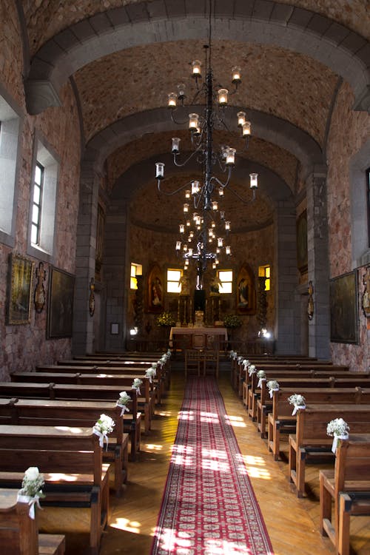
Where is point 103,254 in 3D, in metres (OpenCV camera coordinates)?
(-3.24, -0.92, 17.30)

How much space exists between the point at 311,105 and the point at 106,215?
8.83 metres

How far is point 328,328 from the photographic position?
12391 millimetres

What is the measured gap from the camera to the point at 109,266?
17375mm

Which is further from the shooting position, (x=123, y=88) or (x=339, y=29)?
(x=123, y=88)

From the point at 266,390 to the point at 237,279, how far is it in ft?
48.2

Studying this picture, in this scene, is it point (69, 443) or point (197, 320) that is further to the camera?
point (197, 320)

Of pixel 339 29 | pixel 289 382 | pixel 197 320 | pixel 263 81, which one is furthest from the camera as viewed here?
pixel 197 320

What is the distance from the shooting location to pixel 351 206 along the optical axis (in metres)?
10.5

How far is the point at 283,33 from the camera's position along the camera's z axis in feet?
29.7

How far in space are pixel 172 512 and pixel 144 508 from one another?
0.31 m

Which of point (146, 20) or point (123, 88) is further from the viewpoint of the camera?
point (123, 88)

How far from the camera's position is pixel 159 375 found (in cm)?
980

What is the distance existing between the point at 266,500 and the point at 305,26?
8665 mm

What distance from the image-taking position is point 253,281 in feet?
69.4

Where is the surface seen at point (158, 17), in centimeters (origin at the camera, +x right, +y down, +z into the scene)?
(-53, -530, 888)

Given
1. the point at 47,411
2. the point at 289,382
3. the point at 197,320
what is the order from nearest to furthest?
the point at 47,411 < the point at 289,382 < the point at 197,320

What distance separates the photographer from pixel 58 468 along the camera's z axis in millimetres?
3604

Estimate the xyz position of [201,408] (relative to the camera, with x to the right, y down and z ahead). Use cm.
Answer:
(37, 288, 963)

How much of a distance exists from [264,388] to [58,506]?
15.0 feet

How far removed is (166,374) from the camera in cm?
1224

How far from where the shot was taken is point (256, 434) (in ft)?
24.5

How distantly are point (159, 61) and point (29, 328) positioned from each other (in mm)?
7678
